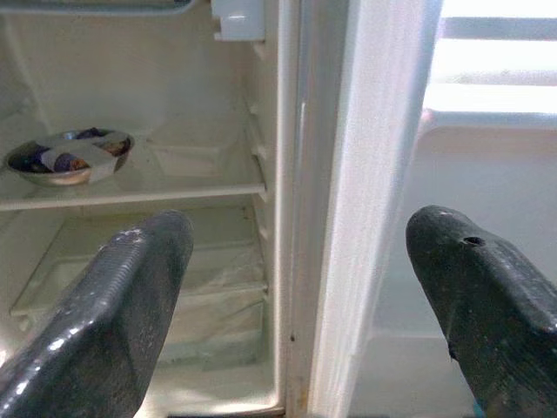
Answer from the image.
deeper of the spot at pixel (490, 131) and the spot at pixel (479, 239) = the spot at pixel (490, 131)
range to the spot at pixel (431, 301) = 0.093 m
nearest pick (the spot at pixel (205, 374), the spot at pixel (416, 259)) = the spot at pixel (416, 259)
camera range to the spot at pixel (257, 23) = 0.340 m
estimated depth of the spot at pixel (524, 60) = 0.185 m
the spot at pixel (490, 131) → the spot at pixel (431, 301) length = 0.167 m
